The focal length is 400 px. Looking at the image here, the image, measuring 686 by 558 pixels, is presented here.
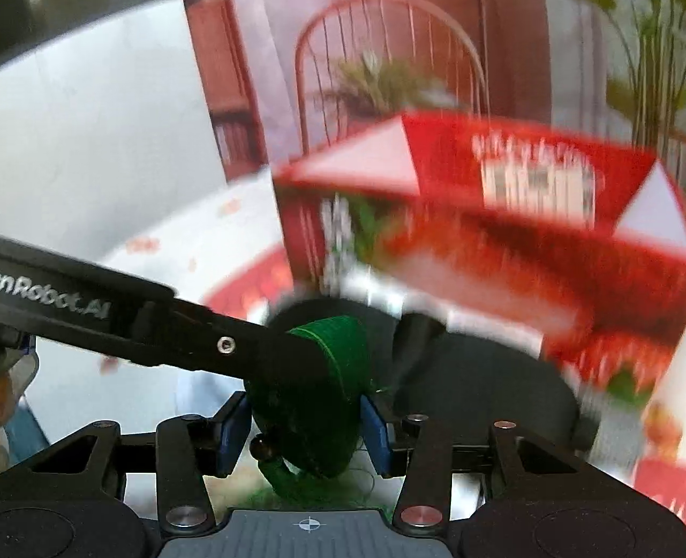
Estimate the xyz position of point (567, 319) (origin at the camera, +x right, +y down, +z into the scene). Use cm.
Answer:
(13.7, 2.2, 21.7)

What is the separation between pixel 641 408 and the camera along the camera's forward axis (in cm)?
20.5

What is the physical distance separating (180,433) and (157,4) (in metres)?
1.348

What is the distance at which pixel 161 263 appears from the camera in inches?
18.73

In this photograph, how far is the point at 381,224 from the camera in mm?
267

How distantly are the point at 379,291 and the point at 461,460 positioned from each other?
20.1 centimetres

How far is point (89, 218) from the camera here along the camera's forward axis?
1.145m

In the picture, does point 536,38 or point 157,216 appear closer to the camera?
point 536,38

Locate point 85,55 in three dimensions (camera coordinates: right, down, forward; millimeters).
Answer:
(-773, -717, 923)

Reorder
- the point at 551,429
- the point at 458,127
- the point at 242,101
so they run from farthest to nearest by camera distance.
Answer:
the point at 242,101
the point at 458,127
the point at 551,429

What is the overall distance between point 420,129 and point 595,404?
35.3 centimetres

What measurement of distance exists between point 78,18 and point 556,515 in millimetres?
1599

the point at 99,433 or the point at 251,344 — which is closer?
the point at 99,433

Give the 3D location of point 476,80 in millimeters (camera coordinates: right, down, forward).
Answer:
(230, -337, 601)

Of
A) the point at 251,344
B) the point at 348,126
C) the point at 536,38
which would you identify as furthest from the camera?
the point at 348,126

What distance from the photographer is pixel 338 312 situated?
0.872ft

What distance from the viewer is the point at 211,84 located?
952mm

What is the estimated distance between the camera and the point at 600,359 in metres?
0.213

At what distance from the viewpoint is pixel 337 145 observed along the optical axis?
362 mm

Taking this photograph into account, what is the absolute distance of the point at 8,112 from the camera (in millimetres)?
864

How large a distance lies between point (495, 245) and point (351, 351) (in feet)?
0.433

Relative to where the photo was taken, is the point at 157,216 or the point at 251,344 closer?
the point at 251,344

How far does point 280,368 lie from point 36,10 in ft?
5.332
